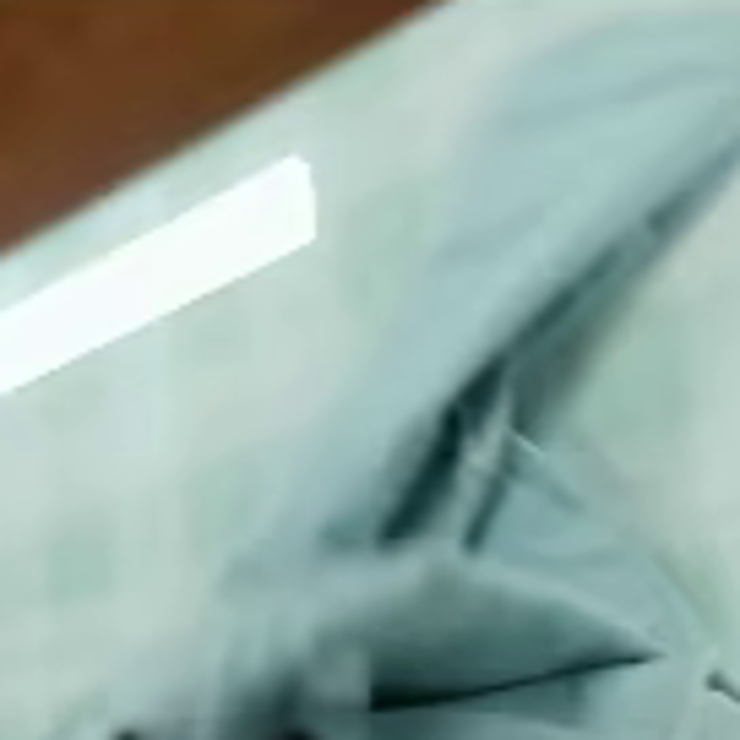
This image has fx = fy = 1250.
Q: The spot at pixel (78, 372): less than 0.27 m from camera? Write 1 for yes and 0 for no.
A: 0
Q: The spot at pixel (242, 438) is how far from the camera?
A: 0.457 m
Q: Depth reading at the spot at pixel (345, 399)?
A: 0.434 m
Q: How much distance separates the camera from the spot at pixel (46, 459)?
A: 0.515 m
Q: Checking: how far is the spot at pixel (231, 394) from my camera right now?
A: 0.466 m
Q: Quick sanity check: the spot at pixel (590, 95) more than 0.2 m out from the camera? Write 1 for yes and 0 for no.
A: 1
